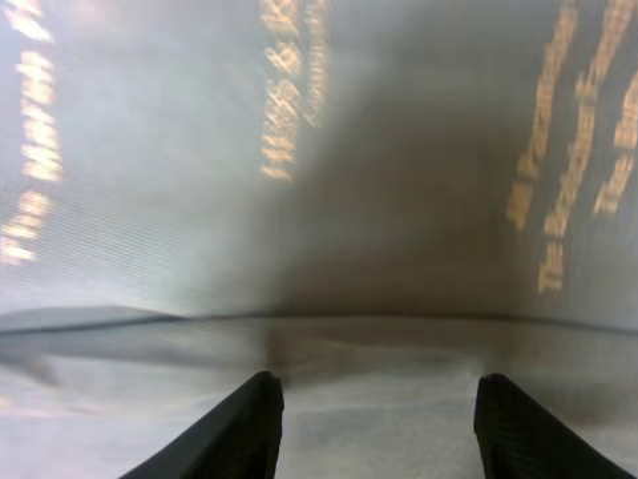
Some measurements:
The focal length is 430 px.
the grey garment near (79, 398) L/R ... left
